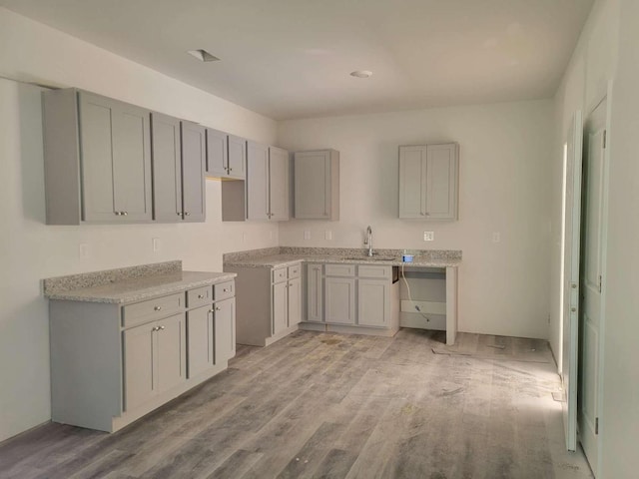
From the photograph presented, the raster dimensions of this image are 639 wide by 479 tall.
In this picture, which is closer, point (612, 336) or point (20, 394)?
point (612, 336)

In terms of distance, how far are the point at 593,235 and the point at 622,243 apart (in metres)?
0.80

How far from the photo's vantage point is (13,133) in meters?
3.06

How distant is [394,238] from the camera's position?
6023 millimetres

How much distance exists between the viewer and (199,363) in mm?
3848

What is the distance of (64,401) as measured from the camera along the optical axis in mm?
3252

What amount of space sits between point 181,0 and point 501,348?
436 cm

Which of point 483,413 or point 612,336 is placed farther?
point 483,413

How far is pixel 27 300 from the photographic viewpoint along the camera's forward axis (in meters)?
3.14

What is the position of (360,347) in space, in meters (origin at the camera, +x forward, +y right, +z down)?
(5.14, 0.44, 1.15)

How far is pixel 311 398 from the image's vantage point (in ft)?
12.2

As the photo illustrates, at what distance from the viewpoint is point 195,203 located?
423cm

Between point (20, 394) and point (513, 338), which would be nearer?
point (20, 394)

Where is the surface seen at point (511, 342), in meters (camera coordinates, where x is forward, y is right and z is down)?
(5.32, 2.11, 1.14)

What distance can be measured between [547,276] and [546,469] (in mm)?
3098

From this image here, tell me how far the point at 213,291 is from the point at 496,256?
3.35 m

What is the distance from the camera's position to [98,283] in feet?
11.8

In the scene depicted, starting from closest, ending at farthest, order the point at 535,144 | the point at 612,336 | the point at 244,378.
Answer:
1. the point at 612,336
2. the point at 244,378
3. the point at 535,144

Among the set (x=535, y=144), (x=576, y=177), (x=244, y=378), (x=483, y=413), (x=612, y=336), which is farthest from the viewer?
(x=535, y=144)

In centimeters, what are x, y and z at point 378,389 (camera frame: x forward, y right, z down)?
(392, 48, 122)

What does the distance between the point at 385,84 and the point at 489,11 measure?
1741mm

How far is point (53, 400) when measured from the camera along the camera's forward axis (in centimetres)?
329

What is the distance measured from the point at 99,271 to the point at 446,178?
12.4 ft
